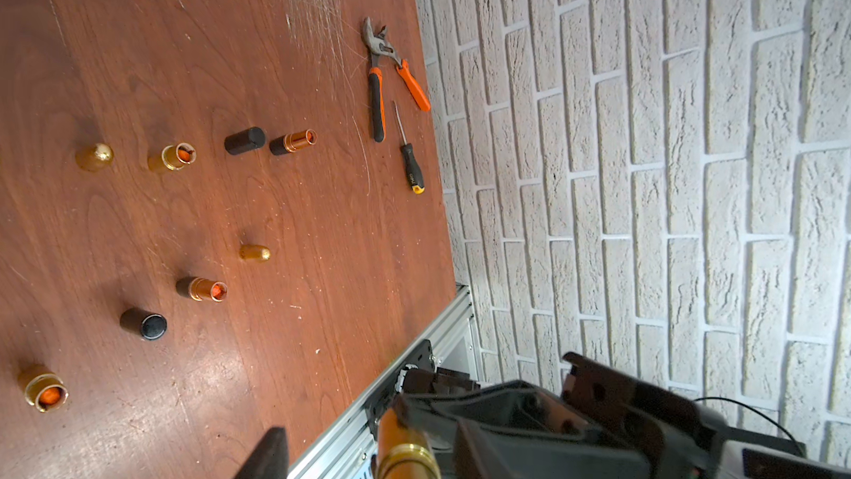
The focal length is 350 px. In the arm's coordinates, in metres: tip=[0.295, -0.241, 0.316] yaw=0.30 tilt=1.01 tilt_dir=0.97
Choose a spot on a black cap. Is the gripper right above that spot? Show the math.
Black cap: pixel (249, 140)
Spot straight below the gripper: (83, 323)
Gap right in the picture: about 0.114 m
Gap up in the picture: about 0.162 m
Picture right, in the arm's axes = (cos(yaw), sin(yaw)) = (cos(0.30), sin(0.30)) = (0.955, 0.296)
Picture up, in the arm's axes = (-sin(yaw), cos(yaw)) = (-0.296, 0.955)
Move = gap right * picture right + gap up * picture up = 0.114 * (0.955, 0.296) + 0.162 * (-0.296, 0.955) = (0.061, 0.188) m
New position = tip + move = (0.295, -0.241) + (0.061, 0.188) = (0.356, -0.053) m
Distance to move = sqrt(0.061^2 + 0.188^2) = 0.198 m
Lined up (within 0.02 m)? 0.198 >= 0.02, so no
